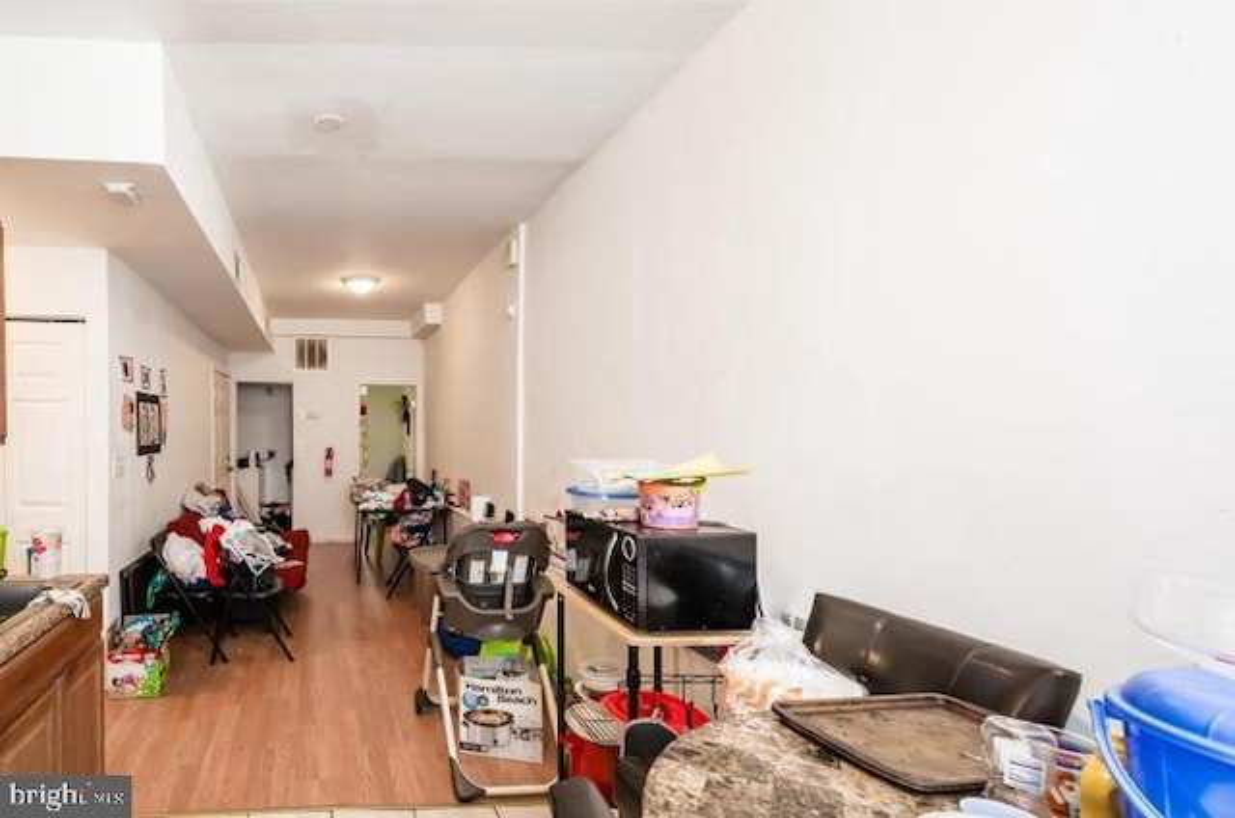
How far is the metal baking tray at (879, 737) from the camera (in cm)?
104.8
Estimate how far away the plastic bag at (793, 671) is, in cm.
152.4
